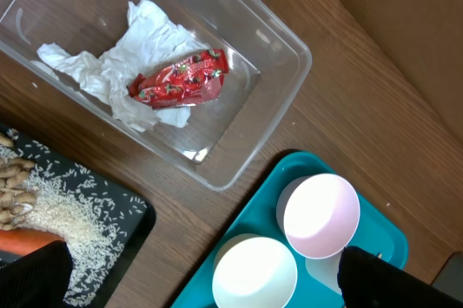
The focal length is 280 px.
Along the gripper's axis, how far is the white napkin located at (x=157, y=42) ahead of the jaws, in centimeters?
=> 28.5
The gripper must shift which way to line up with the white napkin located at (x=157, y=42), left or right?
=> left
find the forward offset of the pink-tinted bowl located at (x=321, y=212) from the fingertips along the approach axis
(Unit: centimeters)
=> 27.7
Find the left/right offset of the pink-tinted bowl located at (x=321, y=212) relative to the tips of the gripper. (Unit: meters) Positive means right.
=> 0.176
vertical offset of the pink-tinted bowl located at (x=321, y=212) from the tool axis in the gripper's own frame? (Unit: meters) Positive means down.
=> 0.192
